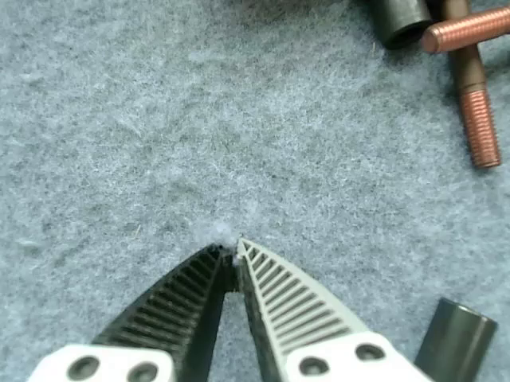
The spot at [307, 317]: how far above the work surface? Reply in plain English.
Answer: It's 46 mm up.
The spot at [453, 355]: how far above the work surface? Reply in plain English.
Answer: It's 15 mm up.
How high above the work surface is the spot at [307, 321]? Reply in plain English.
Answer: Its height is 48 mm.
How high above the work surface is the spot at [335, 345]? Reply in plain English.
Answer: It's 58 mm up.
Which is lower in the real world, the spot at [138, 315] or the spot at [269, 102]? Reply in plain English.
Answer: It's the spot at [269, 102].
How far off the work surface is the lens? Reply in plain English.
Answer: The camera is at 137 mm.
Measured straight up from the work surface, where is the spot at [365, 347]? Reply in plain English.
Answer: Its height is 58 mm.
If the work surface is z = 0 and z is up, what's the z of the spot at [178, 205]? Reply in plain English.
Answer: Its height is 0 mm.
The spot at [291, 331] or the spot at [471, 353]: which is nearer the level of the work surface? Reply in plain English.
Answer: It's the spot at [471, 353].
